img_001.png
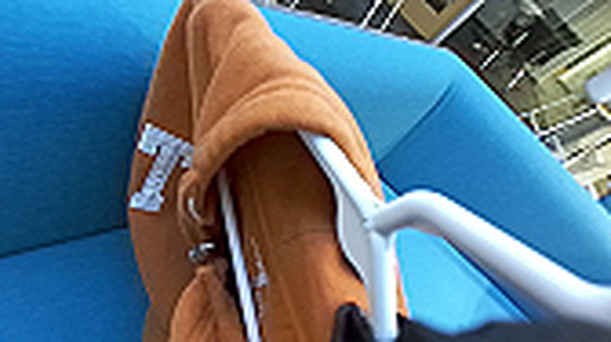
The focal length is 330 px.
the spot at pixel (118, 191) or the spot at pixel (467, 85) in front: The spot at pixel (118, 191).
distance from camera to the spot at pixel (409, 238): 83cm.
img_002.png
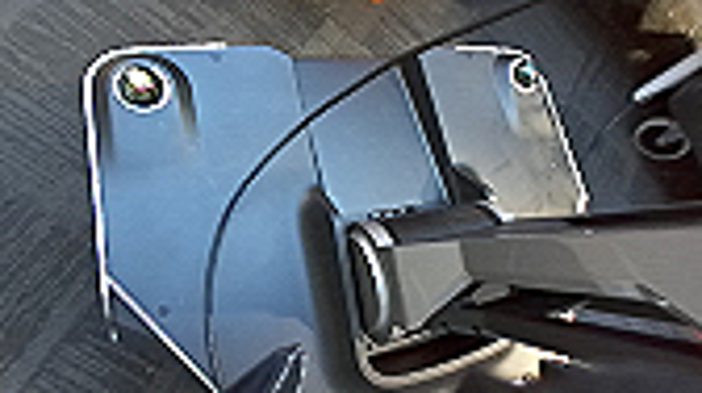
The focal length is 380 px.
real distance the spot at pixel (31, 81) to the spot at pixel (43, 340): 40cm.
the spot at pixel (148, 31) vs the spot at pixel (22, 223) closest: The spot at pixel (22, 223).
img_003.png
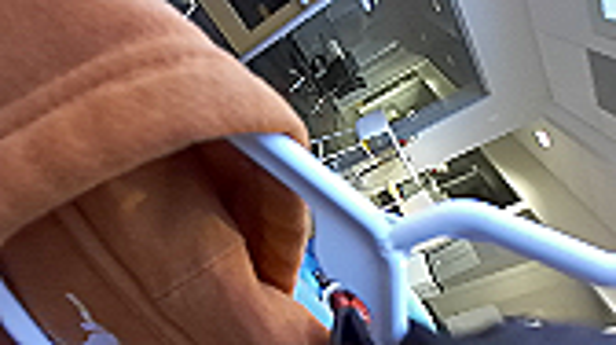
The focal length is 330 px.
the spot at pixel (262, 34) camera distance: 317cm.
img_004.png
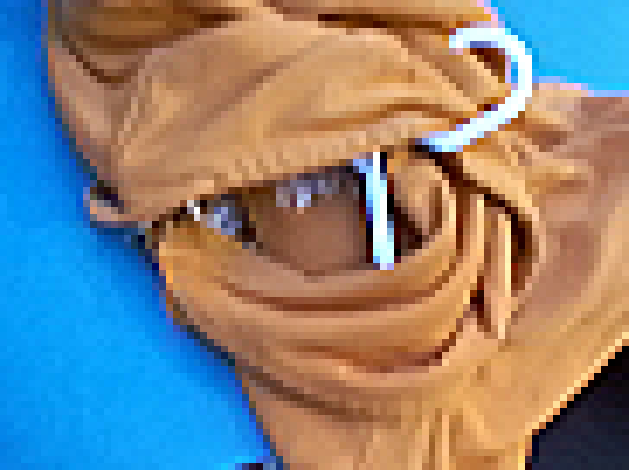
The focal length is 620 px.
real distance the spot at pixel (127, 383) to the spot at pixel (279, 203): 14cm.
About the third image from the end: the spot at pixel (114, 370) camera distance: 57cm.
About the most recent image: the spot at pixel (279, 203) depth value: 39cm.
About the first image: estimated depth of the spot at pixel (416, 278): 77cm.
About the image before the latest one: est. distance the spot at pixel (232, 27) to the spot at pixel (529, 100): 308cm.
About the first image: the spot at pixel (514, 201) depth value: 83cm.
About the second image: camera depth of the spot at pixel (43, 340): 54cm.
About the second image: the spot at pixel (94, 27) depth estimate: 62cm.
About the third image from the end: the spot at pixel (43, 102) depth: 58cm.
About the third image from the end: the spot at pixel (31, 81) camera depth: 58cm.
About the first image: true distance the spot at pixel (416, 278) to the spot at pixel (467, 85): 47cm.
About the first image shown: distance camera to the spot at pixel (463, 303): 80cm.
